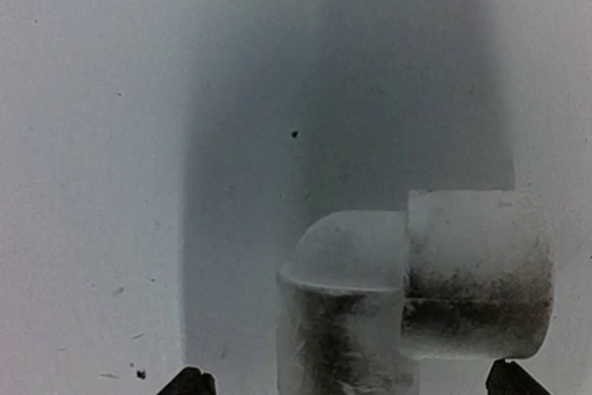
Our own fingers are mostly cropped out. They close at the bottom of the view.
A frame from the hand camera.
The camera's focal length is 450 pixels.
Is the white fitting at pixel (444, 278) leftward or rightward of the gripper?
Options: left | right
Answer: right
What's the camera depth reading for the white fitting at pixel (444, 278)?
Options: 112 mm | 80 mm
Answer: 80 mm
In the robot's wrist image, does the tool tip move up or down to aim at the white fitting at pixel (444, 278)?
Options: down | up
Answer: up
